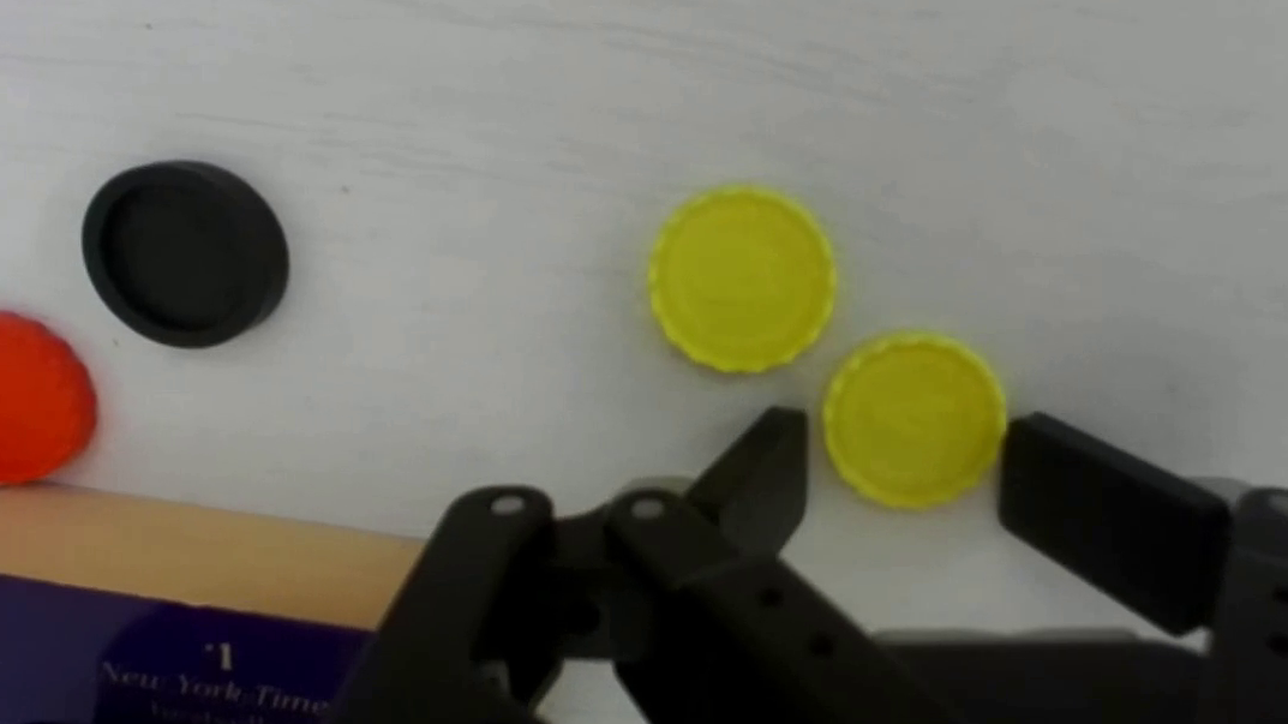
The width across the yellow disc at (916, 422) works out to 3 cm.
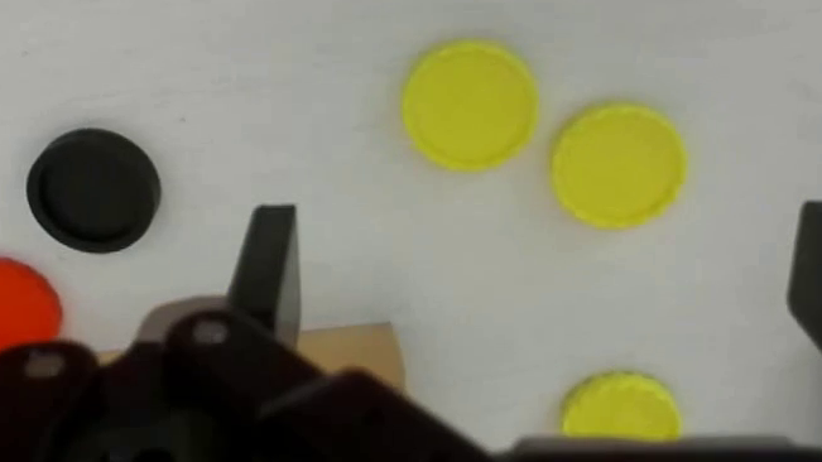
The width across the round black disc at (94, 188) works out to 3 cm.
